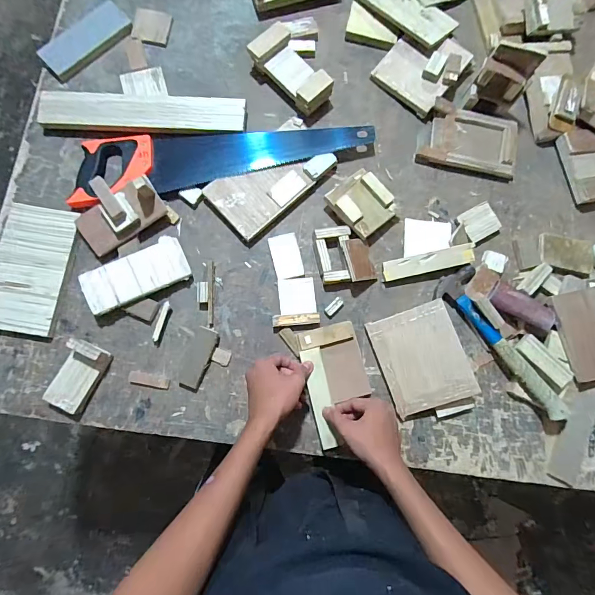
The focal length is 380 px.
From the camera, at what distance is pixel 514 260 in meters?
0.680

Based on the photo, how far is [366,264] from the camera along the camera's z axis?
2.136 ft

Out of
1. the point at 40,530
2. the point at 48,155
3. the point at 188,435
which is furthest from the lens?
the point at 40,530

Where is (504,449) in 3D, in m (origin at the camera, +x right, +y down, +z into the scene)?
(0.343, 0.251, 0.627)

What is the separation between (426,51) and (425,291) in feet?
1.469

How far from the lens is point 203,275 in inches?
25.58

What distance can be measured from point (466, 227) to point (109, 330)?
0.641m

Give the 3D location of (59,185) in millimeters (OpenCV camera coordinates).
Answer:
(-422, -199, 672)

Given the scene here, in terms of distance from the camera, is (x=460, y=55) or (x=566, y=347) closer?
(x=566, y=347)

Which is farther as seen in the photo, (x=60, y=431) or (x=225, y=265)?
(x=60, y=431)

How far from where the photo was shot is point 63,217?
63.8cm

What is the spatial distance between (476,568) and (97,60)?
97.4 centimetres

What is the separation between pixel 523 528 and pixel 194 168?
1645 mm

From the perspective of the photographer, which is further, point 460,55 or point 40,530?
point 40,530

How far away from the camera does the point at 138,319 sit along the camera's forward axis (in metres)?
0.629

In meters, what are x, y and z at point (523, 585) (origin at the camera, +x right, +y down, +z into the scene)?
(0.812, 1.034, 1.361)

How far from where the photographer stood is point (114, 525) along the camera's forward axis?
4.332 feet

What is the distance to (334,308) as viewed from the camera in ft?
2.101

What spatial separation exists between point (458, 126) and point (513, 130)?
10.0 cm

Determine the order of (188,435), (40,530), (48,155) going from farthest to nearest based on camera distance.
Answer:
(40,530) > (48,155) > (188,435)

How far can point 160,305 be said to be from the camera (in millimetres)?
635

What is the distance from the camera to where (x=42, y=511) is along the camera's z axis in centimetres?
138.5

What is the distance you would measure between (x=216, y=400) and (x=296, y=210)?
0.356 metres
